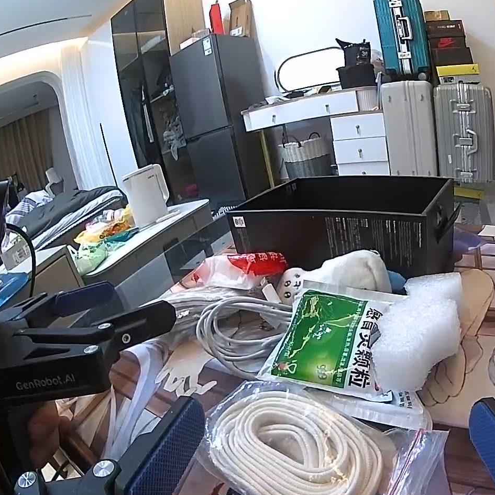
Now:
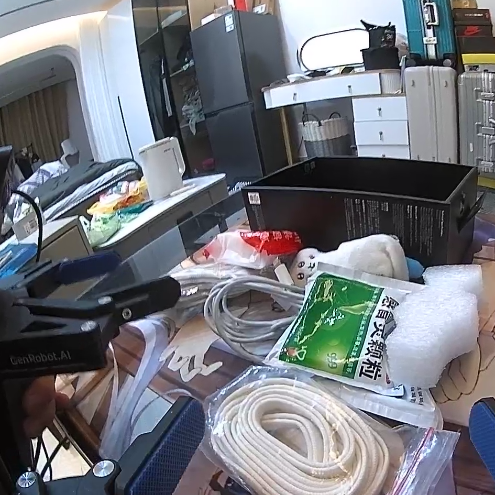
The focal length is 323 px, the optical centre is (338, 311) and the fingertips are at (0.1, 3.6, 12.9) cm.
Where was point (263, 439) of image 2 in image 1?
[260, 450]
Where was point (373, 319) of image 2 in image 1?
[359, 330]
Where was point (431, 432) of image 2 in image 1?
[421, 433]
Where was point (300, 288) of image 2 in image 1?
[288, 306]
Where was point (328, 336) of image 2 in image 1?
[317, 349]
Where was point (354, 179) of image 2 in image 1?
[335, 198]
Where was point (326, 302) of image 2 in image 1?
[312, 318]
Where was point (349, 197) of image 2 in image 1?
[329, 216]
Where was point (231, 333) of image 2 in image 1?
[224, 353]
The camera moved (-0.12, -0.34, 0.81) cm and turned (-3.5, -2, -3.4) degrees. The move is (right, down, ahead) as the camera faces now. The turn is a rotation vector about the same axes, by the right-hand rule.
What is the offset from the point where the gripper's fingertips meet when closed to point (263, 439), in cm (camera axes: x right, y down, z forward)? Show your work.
Match in image 1: (260, 450)
Lens distortion: large, but it mostly cancels out here
Corrected for the turn = (260, 450) rotated by (3.5, 2, 3.4) degrees = (266, 422)
Disparity in y = 422 - 439 = -17 px
Pixels from centre = 422 - 311 = 111 px
Depth = (focal length * move down - pixels from centre * move ahead) / disparity = (323 * (-0.34) - 111 * 0.81) / (-17) = (-109.82 - 89.91) / (-17) = -199.73 / (-17) = 11.7 cm
Right of the camera ≈ -3.0 cm
Down from the camera ≈ 5.1 cm
From the fingertips = (right, down, depth) - fingertips = (-3.0, 5.1, 11.7) - (0.1, 3.6, 12.9) = (-3.1, 1.5, -1.2) cm
If I closed now, would that point be between the fingertips? maybe
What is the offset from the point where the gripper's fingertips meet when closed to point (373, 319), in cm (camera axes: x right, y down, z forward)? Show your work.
Match in image 1: (359, 330)
Lens distortion: small
Corrected for the turn = (359, 330) rotated by (3.5, 2, 3.4) degrees = (370, 312)
Disparity in y = 312 - 319 = -7 px, too small to triangulate
Estimated depth ≈ 16.6 cm
Right of the camera = (x - centre x) * depth / focal length = (373 - 338) * 16.6 / 323 = 1.8 cm
Down from the camera = (y - centre y) * depth / focal length = (319 - 311) * 16.6 / 323 = 0.4 cm
From the fingertips = (right, down, depth) - fingertips = (1.8, 0.4, 16.6) - (0.1, 3.6, 12.9) = (1.7, -3.2, 3.7) cm
If I closed now, would that point be between the fingertips? no
